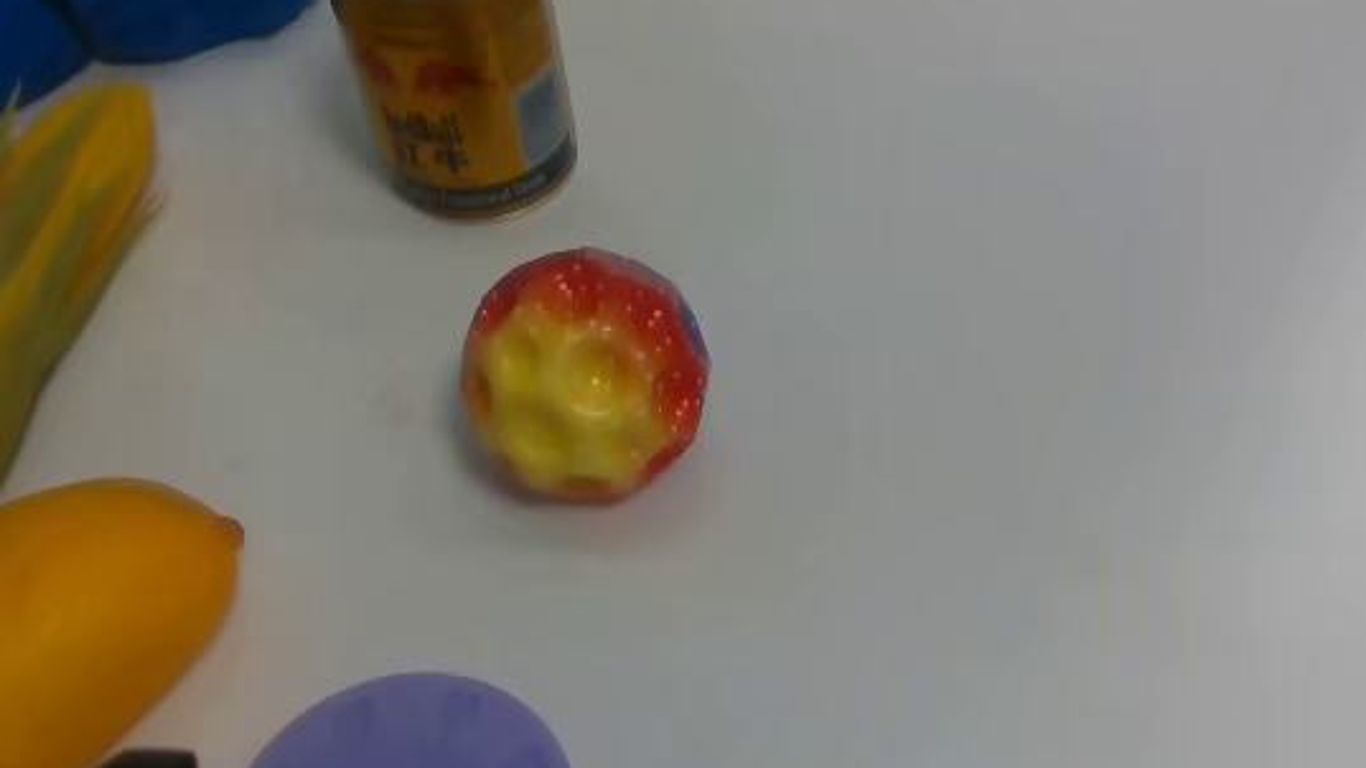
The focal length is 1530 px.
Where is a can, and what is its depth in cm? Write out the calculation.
Pixel: (443, 3)
Endpoints: (351, 63), (555, 23)
Size in the image = √((555 − 351)² + (63 − 23)²) = 208 px
Actual size ≈ 6.0 cm
Distance from the camera = focal length × actual size ÷ size in the image = 1530 × 6.0 ÷ 208 = 44.1 cm
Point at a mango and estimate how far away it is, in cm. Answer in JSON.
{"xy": [97, 586], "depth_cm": 35.9}
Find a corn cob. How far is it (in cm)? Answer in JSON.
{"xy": [52, 199], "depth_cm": 44.7}
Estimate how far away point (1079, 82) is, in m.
0.545
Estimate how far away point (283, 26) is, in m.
0.568
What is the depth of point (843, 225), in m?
0.507
